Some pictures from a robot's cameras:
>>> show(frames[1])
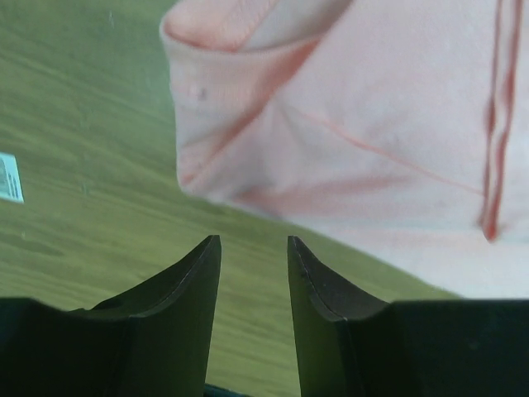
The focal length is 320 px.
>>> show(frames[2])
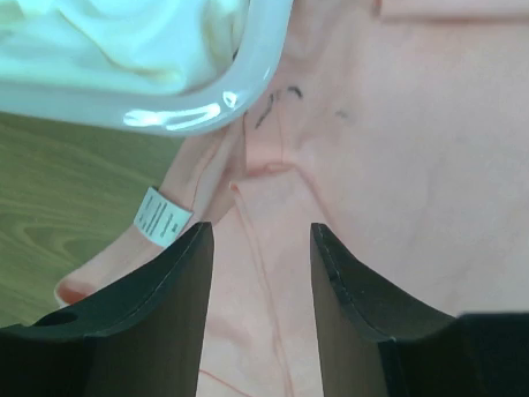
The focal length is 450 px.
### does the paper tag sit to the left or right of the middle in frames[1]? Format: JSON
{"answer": "left"}

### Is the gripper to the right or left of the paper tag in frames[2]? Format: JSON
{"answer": "right"}

